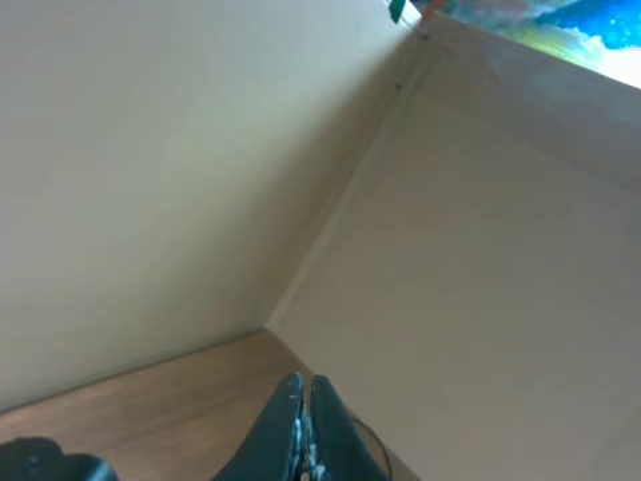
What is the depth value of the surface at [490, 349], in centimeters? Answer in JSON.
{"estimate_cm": 79.3}
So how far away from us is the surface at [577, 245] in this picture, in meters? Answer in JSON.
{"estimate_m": 0.701}
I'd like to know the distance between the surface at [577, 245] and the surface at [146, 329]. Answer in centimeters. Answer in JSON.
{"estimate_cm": 72.9}
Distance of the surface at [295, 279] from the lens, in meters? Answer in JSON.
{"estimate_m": 1.026}
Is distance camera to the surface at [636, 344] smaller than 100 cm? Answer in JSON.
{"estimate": true}
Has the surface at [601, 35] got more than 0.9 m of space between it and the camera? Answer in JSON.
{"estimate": true}
